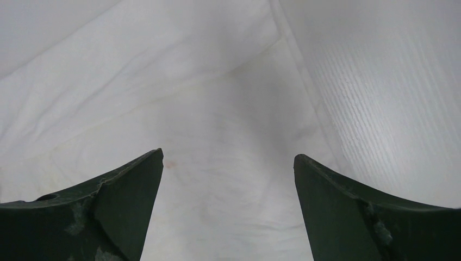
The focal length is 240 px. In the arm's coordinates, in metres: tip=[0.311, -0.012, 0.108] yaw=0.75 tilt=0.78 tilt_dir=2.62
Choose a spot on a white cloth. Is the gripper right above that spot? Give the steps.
White cloth: pixel (231, 82)
Going straight down, the gripper lands at: (254, 135)
Gap right in the picture ≈ -0.024 m
Gap up in the picture ≈ 0.052 m
Picture right, in the arm's axes = (cos(yaw), sin(yaw)) = (cos(0.75), sin(0.75)) = (0.732, 0.682)
Picture up, in the arm's axes = (-sin(yaw), cos(yaw)) = (-0.682, 0.732)
Move = gap right · picture right + gap up · picture up = -0.024 · (0.732, 0.682) + 0.052 · (-0.682, 0.732) = (-0.053, 0.022) m
Goal = tip + move = (0.311, -0.012) + (-0.053, 0.022) = (0.258, 0.010) m
Distance to move = √((-0.053)² + 0.022²) = 0.057 m
Lined up (within 0.02 m)? 0.057 ≥ 0.02, so no
